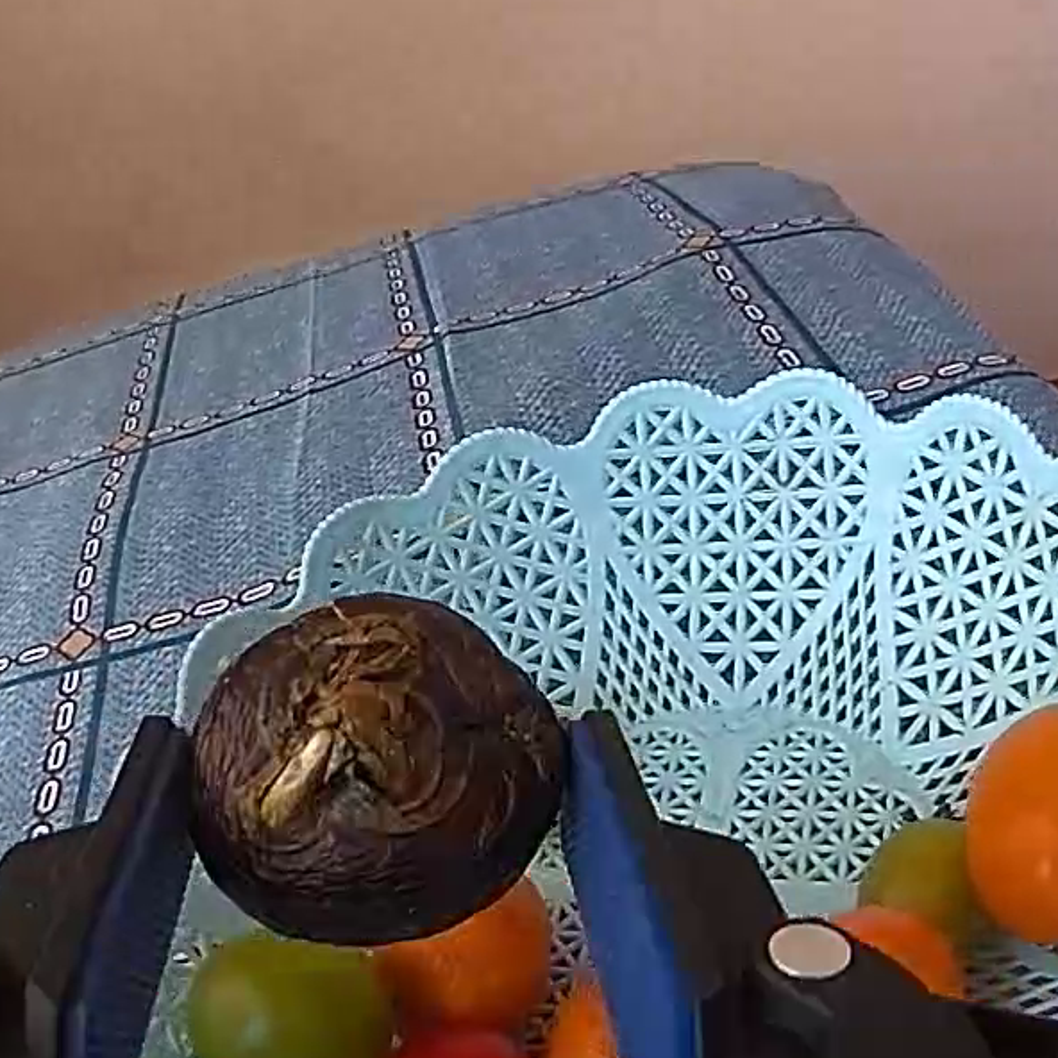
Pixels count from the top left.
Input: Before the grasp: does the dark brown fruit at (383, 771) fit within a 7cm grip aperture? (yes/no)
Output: yes
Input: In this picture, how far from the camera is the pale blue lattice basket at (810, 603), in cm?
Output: 24.6
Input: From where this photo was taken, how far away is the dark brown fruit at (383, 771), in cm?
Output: 10.6
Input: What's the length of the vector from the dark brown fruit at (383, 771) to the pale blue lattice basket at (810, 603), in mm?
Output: 173
